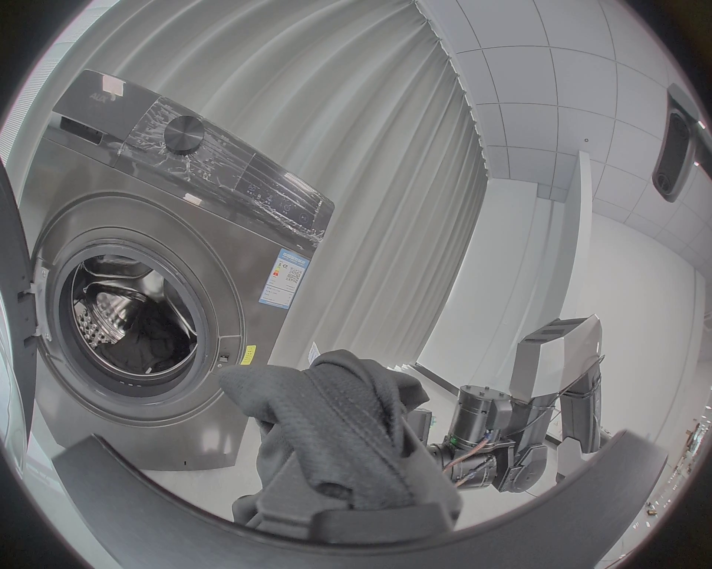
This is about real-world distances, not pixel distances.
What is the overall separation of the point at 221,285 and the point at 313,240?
0.606 feet

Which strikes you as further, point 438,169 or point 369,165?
point 438,169

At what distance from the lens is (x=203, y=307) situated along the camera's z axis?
277 mm

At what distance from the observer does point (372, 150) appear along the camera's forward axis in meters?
0.877

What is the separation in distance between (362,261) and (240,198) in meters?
0.858

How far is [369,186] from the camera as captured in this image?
96.6 cm

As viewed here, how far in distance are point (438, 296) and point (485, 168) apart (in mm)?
1921

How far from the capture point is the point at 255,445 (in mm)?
534

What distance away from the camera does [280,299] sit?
36.2 centimetres

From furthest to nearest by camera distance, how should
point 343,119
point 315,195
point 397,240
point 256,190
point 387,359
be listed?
point 387,359 > point 397,240 > point 343,119 > point 315,195 > point 256,190

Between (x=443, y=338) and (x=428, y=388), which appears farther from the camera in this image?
(x=443, y=338)

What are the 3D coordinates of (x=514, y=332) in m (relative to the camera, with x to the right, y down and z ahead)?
(1.838, 0.554, 1.799)

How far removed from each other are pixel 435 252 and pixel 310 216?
1.543 m

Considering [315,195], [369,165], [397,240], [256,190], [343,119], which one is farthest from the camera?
[397,240]

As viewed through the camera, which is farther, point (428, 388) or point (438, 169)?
point (428, 388)

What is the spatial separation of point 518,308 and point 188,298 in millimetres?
2694

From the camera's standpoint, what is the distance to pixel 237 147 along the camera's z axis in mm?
228

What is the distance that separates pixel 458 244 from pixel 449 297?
697 millimetres

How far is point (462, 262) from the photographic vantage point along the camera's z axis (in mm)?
2314

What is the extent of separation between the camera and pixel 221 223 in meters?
0.252

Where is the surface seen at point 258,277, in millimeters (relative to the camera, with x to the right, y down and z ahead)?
(-172, -12, 321)

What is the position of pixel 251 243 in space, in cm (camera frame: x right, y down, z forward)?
(-17.3, -6.8, 29.4)

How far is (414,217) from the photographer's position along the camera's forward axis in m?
1.259
